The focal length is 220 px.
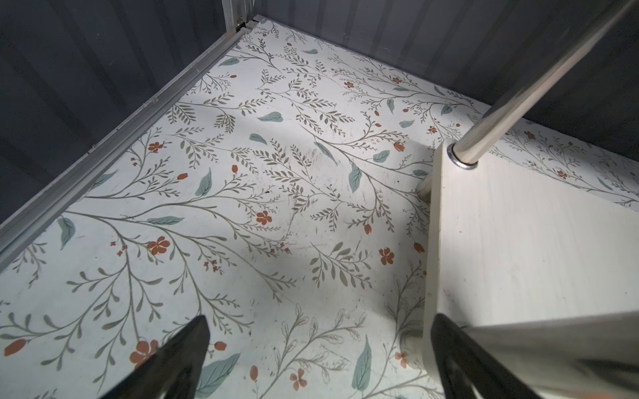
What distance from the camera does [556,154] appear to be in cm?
36.3

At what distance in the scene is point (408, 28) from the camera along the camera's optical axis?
38.9cm

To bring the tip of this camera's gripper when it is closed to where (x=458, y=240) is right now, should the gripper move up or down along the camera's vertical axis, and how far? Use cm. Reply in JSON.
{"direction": "up", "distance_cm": 2.2}

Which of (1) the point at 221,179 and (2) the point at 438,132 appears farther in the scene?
(2) the point at 438,132

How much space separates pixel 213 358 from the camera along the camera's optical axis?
0.163 metres

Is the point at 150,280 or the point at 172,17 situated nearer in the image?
the point at 150,280

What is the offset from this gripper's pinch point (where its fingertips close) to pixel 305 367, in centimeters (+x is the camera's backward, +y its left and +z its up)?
(-7.6, 1.0, -6.8)

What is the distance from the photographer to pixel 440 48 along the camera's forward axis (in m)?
0.395

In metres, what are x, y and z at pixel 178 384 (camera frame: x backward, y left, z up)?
(-0.079, 0.050, -0.061)

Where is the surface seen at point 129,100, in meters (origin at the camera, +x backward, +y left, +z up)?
(-0.303, 0.257, 0.125)

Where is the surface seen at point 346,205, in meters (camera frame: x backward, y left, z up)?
(-0.246, -0.029, -0.006)

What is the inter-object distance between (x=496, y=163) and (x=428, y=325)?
0.171 m

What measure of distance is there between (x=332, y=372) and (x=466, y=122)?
37.9 cm

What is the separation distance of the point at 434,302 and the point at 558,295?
0.100m

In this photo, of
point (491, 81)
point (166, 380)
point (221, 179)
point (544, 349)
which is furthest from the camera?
point (491, 81)

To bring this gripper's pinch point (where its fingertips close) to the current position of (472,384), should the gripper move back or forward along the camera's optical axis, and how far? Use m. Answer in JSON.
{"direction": "back", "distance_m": 0.023}

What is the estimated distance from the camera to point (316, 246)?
0.218 m

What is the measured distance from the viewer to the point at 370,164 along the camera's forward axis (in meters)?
0.281

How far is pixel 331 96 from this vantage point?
33.0 cm

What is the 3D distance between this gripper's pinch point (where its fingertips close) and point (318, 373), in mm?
105

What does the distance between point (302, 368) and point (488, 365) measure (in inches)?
5.56

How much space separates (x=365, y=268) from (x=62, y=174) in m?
0.351

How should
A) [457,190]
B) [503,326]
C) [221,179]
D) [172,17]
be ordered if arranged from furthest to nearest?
1. [172,17]
2. [221,179]
3. [457,190]
4. [503,326]

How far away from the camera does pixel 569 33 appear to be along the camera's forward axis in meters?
0.135

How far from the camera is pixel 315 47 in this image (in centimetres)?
38.4

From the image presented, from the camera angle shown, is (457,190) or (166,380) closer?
(166,380)

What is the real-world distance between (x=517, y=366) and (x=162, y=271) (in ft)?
0.764
